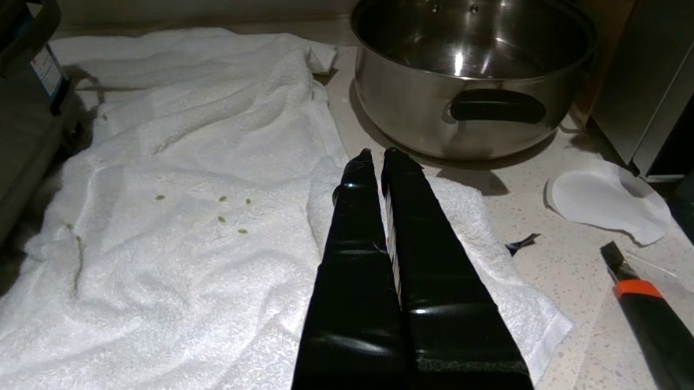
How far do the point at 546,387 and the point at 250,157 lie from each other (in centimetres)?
32.1

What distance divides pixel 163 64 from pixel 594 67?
51.2 centimetres

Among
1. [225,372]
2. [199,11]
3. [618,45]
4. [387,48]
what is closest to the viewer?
[225,372]

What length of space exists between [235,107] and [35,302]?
0.264 m

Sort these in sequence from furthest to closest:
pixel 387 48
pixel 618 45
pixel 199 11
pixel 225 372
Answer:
pixel 199 11 > pixel 387 48 > pixel 618 45 > pixel 225 372

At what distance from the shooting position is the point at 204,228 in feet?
1.274

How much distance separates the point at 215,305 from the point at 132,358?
6.5 cm

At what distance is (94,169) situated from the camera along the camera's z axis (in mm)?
437

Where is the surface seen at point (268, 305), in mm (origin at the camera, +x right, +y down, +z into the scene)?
(-58, 83, 335)

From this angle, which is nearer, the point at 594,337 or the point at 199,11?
the point at 594,337

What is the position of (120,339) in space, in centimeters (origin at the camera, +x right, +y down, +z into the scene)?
(-16.4, 10.5, 32.3)

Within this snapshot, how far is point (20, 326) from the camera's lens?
0.330m

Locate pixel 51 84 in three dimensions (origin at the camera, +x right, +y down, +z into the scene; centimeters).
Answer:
(-27.8, -10.5, 41.4)

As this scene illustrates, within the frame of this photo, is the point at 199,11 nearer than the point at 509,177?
No

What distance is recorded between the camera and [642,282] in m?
0.332

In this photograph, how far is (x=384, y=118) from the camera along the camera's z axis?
0.438 m

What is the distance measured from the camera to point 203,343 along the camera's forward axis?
320 mm

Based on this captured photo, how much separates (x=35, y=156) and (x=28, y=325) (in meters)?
0.150

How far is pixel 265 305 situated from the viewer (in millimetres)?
335

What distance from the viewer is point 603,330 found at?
0.315 metres

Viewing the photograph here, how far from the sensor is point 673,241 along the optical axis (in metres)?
0.365

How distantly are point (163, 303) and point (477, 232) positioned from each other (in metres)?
0.240

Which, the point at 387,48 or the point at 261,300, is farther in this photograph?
the point at 387,48
